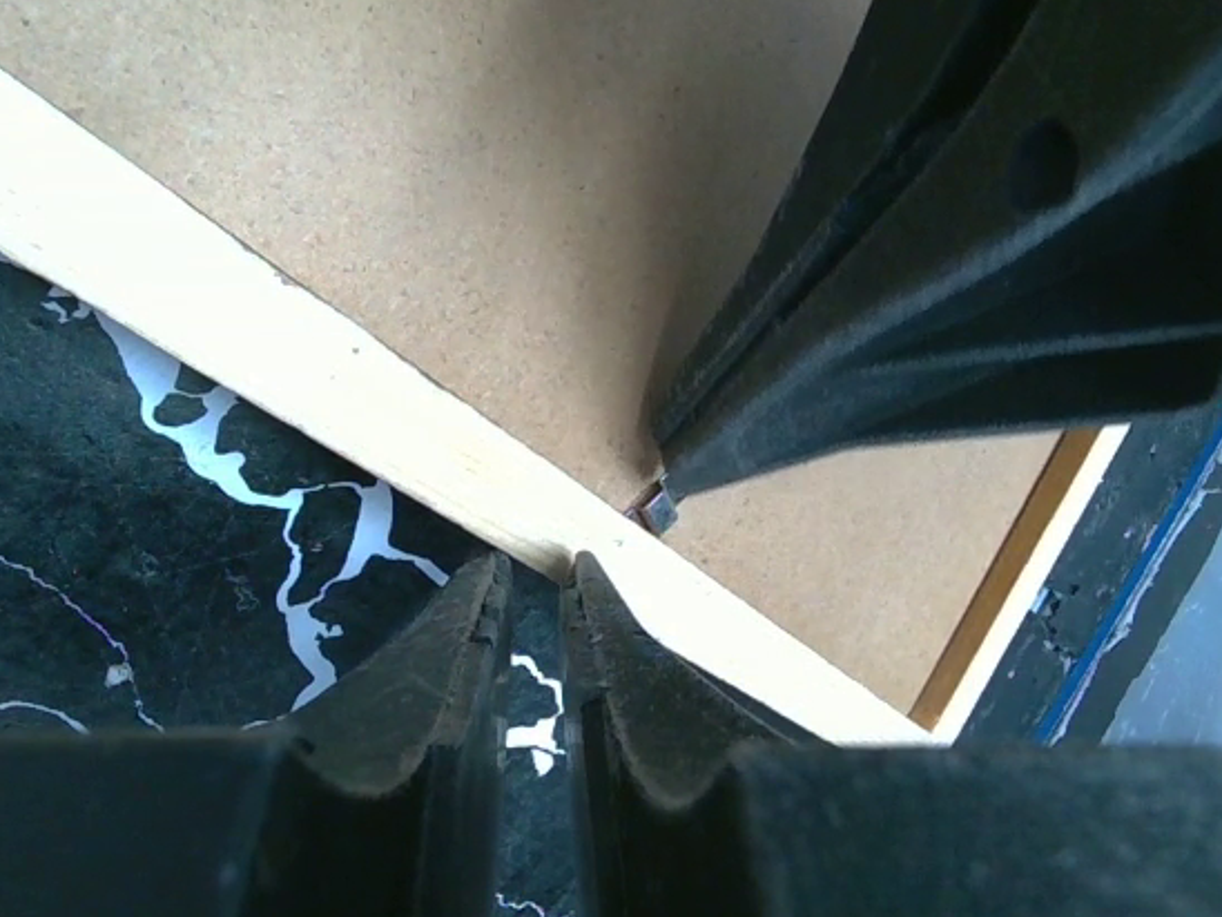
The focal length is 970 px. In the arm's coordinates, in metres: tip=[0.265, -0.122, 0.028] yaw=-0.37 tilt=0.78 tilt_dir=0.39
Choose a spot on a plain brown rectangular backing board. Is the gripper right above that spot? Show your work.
Plain brown rectangular backing board: at (480, 103)
Spot straight below the gripper: (528, 568)
Offset right in the image ≈ -0.003 m
Offset up in the image ≈ 0.068 m
Image right, in the arm's axes = (cos(yaw), sin(yaw)) = (cos(-0.37), sin(-0.37)) = (0.932, -0.362)
Image up, in the arm's axes = (-sin(yaw), cos(yaw)) = (0.362, 0.932)
Move = offset right × image right + offset up × image up = -0.003 × (0.932, -0.362) + 0.068 × (0.362, 0.932) = (0.022, 0.064) m
Goal = tip + move = (0.265, -0.122) + (0.022, 0.064) = (0.287, -0.058) m
Distance to move = √(0.022² + 0.064²) = 0.068 m
Lined up (within 0.02 m)? 0.068 ≥ 0.02, so no
